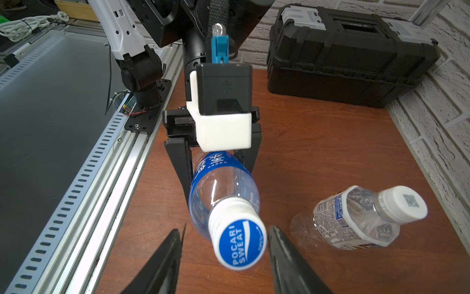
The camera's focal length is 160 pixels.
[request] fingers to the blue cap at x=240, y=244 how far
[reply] 0.8 in.
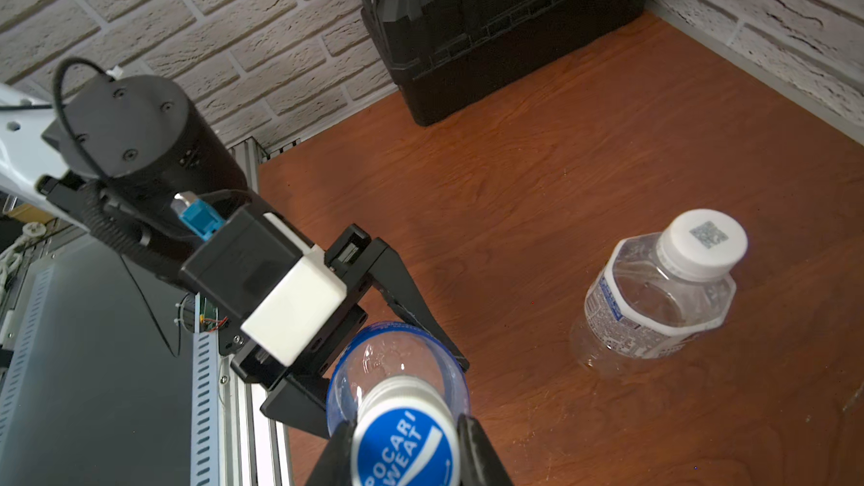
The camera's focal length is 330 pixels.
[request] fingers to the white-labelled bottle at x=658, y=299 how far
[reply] 6.5 in.
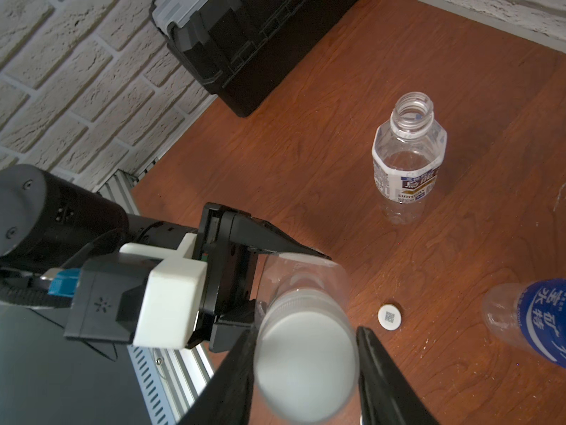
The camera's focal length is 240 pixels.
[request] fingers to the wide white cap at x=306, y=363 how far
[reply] 0.6 in.
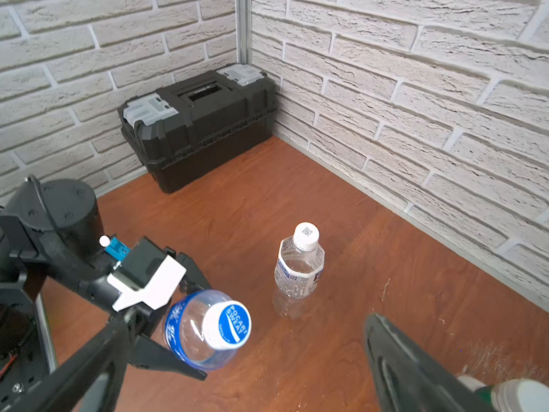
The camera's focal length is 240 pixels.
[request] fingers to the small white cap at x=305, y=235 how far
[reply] 8.3 in.
